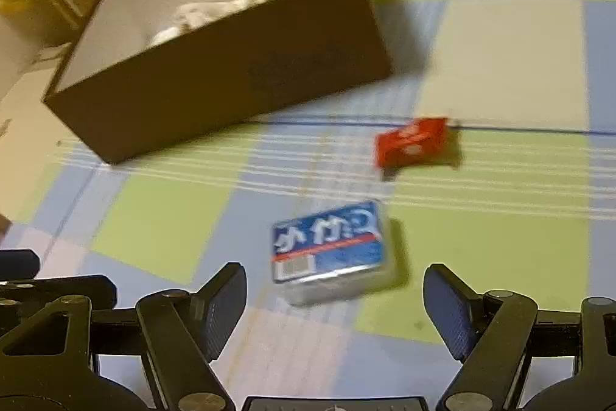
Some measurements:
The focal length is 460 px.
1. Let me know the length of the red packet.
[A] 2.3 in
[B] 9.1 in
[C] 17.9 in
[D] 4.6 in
[A]
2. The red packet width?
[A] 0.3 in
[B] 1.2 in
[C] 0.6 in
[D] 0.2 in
[B]
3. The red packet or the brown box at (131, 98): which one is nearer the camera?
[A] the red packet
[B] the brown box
[A]
